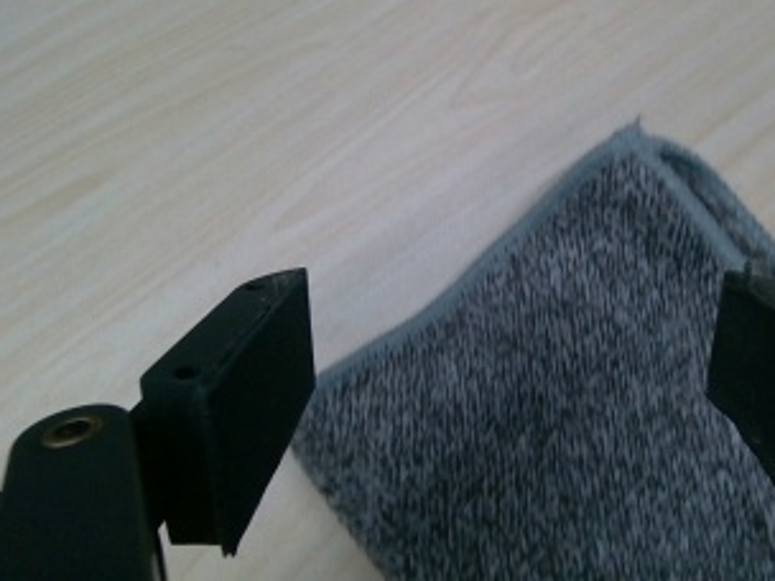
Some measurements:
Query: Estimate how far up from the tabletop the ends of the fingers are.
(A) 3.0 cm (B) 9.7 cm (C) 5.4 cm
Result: C
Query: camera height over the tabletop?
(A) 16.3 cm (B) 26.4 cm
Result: A
